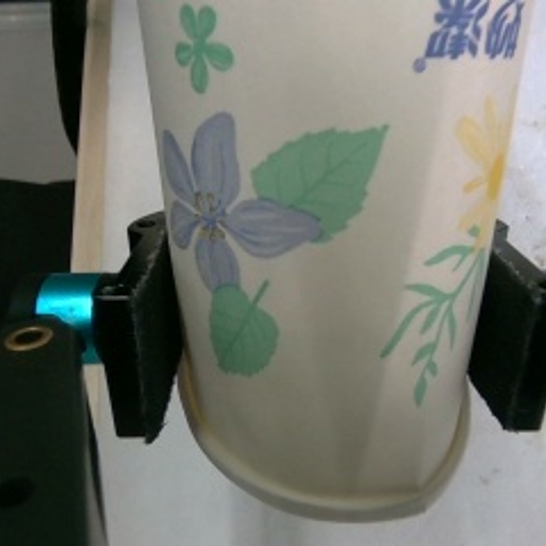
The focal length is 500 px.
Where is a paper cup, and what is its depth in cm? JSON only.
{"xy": [335, 101], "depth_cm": 6.1}
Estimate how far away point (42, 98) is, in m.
1.063
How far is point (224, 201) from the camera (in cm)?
7.1
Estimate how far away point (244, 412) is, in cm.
8.5
